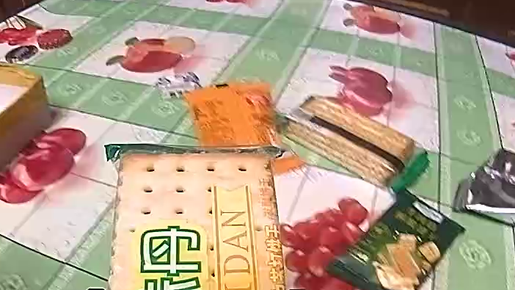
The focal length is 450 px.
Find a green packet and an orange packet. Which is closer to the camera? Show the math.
Green packet: pixel (392, 260), depth ≈ 23.0 cm
Orange packet: pixel (232, 114), depth ≈ 31.4 cm
Comparison: 23.0 < 31.4
Closer: green packet
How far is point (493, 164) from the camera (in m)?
0.270
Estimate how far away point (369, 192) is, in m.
0.283
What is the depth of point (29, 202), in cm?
28.7
